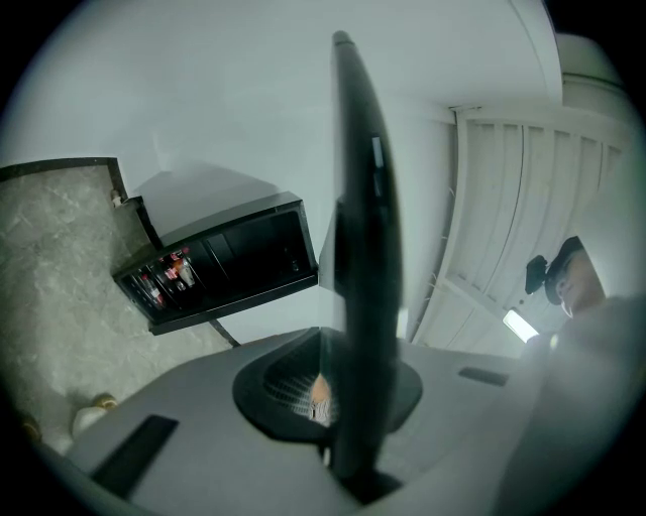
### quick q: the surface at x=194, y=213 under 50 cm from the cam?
no

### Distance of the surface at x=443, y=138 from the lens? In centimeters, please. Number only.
98.3

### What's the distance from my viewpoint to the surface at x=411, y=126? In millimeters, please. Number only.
861

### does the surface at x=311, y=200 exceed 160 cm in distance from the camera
no

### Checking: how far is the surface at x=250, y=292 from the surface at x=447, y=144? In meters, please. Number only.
2.046

